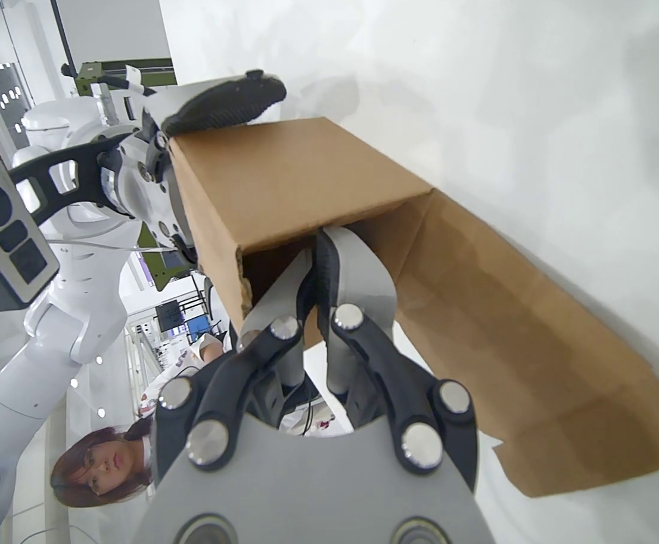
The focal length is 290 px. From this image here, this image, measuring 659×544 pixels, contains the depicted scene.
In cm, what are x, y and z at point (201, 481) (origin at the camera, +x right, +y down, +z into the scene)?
(-2.4, 4.0, 5.5)

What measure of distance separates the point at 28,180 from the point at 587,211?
9.87 inches

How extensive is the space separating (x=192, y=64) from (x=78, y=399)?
5.591 m

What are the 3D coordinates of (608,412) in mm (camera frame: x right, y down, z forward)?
(86, 44, 82)

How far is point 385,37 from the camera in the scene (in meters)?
0.103

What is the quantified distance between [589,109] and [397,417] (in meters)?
0.089

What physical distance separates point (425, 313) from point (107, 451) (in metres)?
1.061

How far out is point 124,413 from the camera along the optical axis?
4.339 metres

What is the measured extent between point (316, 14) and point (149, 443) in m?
1.105

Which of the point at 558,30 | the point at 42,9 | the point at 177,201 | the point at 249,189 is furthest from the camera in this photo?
the point at 42,9

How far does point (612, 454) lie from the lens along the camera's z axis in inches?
3.35

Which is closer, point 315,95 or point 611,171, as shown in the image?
point 611,171

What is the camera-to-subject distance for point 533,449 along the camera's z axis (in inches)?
4.38

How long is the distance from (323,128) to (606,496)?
0.197 m

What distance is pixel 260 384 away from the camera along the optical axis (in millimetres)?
74

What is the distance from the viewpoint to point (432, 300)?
0.134 m

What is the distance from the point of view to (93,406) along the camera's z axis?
13.641 feet

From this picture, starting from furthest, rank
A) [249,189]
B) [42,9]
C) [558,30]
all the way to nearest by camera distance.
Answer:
[42,9], [249,189], [558,30]

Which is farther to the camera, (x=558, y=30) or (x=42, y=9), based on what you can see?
(x=42, y=9)

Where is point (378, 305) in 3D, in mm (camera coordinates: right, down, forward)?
(15, 10, 89)

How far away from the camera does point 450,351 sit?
5.32 inches

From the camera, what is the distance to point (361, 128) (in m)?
0.135
